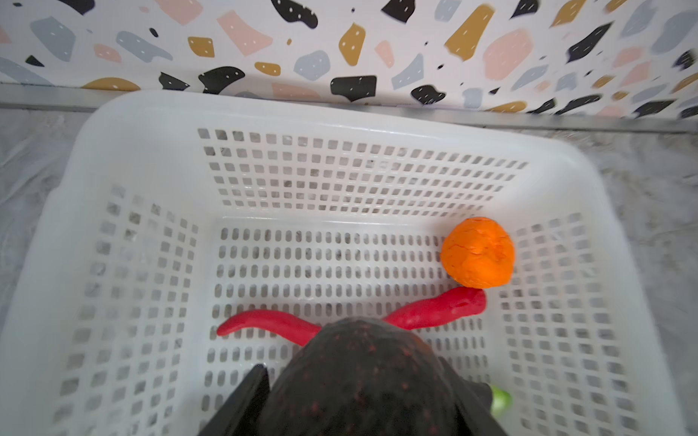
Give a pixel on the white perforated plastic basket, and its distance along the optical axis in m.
<262, 111>, 0.160 m
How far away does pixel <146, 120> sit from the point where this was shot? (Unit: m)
Estimated at 0.149 m.
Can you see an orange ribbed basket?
no
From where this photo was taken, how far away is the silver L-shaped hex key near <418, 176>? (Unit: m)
I'd need a view that shows the silver L-shaped hex key, and this one doesn't.
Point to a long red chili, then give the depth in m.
<430, 311>, 0.226 m
